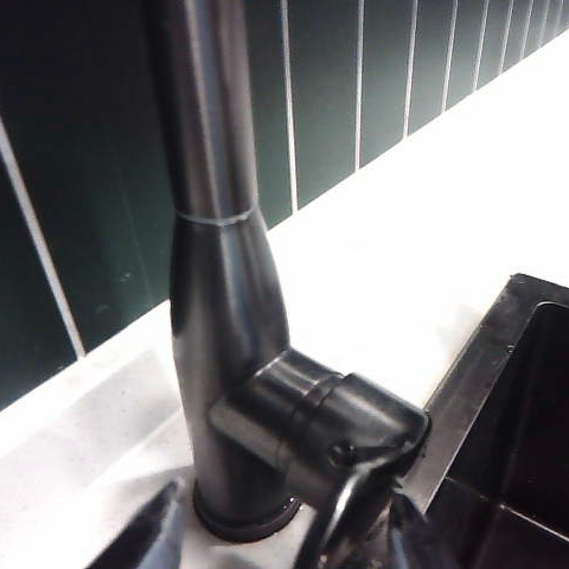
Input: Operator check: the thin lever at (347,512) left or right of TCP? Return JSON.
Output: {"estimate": "right"}
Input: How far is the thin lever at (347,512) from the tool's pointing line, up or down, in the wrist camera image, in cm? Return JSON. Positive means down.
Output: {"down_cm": 4.5}
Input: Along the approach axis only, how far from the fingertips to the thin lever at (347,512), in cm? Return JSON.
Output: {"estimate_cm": 3.3}
